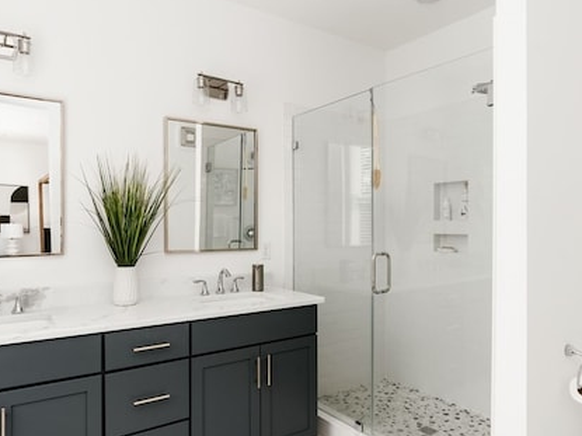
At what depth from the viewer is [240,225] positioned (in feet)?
9.44

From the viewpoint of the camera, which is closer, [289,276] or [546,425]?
[546,425]

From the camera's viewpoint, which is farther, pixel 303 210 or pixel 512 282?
pixel 303 210

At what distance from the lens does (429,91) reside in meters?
2.46

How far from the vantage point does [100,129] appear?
238cm

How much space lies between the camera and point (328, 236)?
2.92m

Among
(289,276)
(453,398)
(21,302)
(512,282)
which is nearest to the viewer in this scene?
(512,282)

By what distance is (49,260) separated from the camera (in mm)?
2227

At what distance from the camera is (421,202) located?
265cm

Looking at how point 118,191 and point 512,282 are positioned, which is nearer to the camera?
point 512,282

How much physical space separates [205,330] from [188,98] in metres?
1.40

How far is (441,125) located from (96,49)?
6.31 feet

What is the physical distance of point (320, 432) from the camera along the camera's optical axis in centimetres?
269

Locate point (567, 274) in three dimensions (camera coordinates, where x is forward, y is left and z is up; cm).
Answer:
(187, -114, -23)

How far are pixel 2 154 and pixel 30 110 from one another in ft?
0.85

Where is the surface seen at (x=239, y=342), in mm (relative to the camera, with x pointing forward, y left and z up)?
(2219, 260, -623)

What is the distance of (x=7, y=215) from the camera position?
2.13 meters

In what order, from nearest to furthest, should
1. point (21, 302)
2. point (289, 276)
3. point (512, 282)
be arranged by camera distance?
point (512, 282)
point (21, 302)
point (289, 276)

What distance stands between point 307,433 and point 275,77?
2.24 metres

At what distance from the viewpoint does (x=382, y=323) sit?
9.28ft

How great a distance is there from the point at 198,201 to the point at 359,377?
1.48 meters

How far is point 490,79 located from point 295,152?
131 centimetres

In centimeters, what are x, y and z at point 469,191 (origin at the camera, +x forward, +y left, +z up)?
(241, -95, 14)
